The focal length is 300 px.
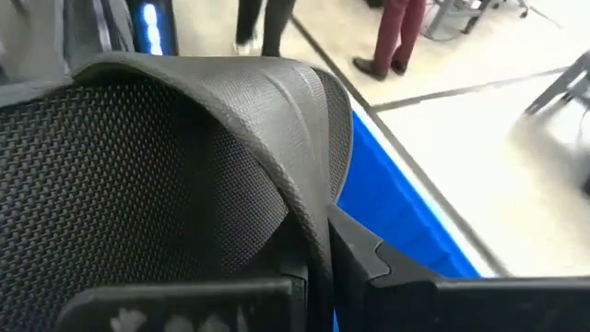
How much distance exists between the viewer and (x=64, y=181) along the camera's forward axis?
98 millimetres

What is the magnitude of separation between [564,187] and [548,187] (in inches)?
5.24

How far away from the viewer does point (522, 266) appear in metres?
1.589

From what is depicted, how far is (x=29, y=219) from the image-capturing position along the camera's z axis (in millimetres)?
94

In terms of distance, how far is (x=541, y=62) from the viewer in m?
3.101

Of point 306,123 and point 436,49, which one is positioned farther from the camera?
point 436,49

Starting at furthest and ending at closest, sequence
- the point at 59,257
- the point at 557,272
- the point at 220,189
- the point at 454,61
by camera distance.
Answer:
1. the point at 454,61
2. the point at 557,272
3. the point at 220,189
4. the point at 59,257

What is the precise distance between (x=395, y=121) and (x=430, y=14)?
69.24 inches

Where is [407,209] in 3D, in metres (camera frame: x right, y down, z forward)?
(0.136, 0.055, 0.357)

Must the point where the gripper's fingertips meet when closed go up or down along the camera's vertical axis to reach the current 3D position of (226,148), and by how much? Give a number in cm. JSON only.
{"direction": "up", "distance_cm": 2.5}

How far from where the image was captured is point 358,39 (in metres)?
2.698

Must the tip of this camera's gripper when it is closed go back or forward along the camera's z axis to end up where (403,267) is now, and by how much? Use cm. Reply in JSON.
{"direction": "back", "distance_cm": 4.7}

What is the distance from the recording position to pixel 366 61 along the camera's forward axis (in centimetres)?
241.2

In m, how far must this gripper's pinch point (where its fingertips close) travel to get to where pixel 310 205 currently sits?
0.033

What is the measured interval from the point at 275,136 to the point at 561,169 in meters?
2.815

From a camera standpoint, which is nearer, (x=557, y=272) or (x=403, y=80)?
(x=557, y=272)

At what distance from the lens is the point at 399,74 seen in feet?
8.117

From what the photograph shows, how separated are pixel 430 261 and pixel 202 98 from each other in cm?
34.9

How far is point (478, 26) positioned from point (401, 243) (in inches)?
155.28

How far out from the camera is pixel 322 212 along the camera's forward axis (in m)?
0.087

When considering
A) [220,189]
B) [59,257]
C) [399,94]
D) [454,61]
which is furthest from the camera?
[454,61]

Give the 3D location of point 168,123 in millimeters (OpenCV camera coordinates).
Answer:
(-46, -15, 110)

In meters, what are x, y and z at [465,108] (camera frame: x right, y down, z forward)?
(1.351, -0.437, 2.360)

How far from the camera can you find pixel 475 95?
2.509m

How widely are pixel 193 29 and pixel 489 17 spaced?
3481 mm

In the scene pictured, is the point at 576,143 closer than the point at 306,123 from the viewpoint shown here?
No

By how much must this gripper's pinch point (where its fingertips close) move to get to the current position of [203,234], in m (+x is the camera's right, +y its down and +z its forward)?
(-0.050, 0.012, 0.022)
